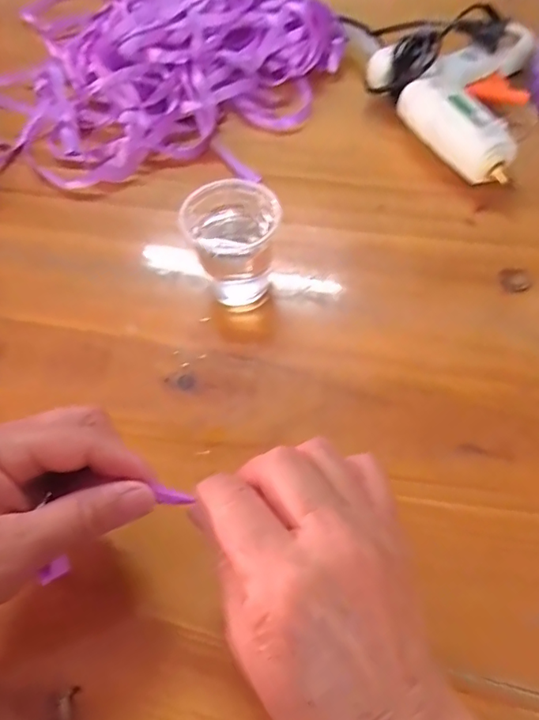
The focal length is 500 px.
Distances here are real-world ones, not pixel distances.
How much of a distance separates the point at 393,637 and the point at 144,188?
0.385 meters

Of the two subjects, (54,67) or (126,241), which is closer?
(126,241)

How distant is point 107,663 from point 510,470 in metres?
0.242

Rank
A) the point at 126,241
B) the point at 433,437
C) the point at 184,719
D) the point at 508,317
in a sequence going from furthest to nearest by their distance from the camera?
1. the point at 126,241
2. the point at 508,317
3. the point at 433,437
4. the point at 184,719

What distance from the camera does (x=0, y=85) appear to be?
0.518 meters

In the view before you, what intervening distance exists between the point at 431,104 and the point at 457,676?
407 millimetres

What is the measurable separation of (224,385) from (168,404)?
3.9 centimetres

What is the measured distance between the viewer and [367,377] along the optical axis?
0.328 meters

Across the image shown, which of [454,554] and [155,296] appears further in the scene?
[155,296]

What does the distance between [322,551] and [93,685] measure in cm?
16.5

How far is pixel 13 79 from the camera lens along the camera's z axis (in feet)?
1.705

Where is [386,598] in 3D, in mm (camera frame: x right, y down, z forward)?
(41, 82, 174)

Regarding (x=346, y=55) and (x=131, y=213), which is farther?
(x=346, y=55)

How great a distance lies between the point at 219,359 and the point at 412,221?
194 mm

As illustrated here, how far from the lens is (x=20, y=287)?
0.380 m

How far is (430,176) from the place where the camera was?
43.8cm

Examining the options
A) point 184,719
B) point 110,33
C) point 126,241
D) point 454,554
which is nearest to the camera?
point 184,719

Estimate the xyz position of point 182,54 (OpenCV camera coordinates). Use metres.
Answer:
(-0.081, -0.285, 0.469)

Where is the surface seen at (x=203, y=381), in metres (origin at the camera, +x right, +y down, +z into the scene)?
(-0.044, 0.015, 0.338)

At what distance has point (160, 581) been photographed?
325mm

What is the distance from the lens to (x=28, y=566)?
0.645ft

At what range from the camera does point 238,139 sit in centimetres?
45.4

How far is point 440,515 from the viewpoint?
0.280 metres
